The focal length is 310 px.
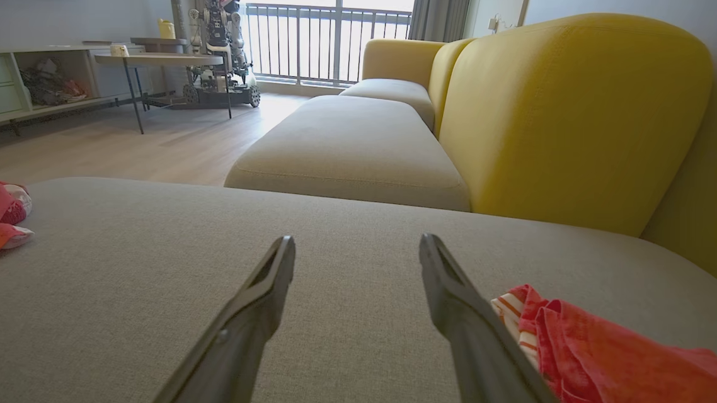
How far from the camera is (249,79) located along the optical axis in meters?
2.843

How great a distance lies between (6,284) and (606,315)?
552 mm

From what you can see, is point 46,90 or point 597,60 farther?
point 46,90

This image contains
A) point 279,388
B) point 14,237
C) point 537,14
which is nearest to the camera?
point 279,388

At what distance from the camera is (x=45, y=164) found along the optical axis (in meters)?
1.436

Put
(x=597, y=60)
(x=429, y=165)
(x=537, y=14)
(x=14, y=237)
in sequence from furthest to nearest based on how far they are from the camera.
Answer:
(x=537, y=14), (x=429, y=165), (x=597, y=60), (x=14, y=237)

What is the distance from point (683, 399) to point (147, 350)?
34.6cm

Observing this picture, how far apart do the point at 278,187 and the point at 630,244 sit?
2.054ft

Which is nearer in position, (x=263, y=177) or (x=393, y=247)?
(x=393, y=247)

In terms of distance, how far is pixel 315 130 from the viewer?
92.2cm

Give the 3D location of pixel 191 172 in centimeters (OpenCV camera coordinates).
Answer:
(-78.9, -13.7, 145.5)

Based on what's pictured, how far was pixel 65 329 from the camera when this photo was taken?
0.231 meters

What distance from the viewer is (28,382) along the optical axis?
0.644 ft

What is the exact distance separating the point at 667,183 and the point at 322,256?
1.923ft

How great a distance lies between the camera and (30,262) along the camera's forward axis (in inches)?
11.56

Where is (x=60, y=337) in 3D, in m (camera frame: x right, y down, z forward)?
(-0.225, 0.103, 0.225)

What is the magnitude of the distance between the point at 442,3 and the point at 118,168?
120.99 inches

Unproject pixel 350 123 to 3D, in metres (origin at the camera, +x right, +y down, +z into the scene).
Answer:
(-0.025, -0.254, 1.021)

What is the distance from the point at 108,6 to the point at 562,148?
3.103 metres

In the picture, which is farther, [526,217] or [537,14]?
[537,14]

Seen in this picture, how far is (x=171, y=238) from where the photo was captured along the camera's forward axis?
340 millimetres

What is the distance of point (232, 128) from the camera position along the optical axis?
7.070 ft

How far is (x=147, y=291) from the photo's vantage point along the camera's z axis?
269 millimetres
